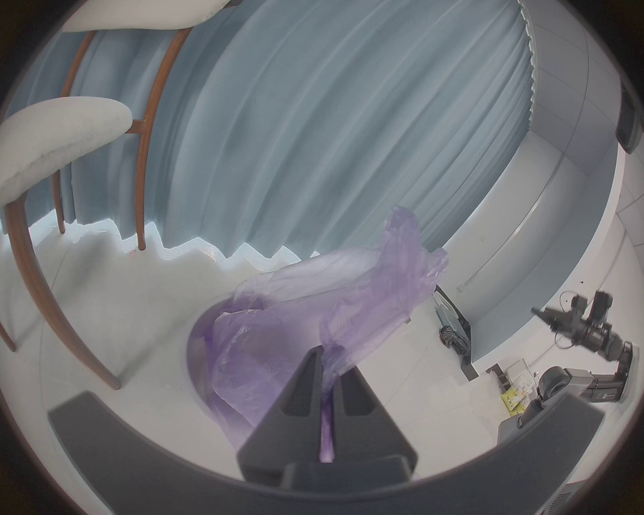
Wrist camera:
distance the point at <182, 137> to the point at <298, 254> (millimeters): 626
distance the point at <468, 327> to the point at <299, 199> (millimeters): 2295
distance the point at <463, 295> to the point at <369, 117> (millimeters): 2207
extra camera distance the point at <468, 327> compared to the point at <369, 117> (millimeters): 1074
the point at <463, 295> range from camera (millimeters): 1734
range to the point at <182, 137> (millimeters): 280
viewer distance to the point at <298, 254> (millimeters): 808
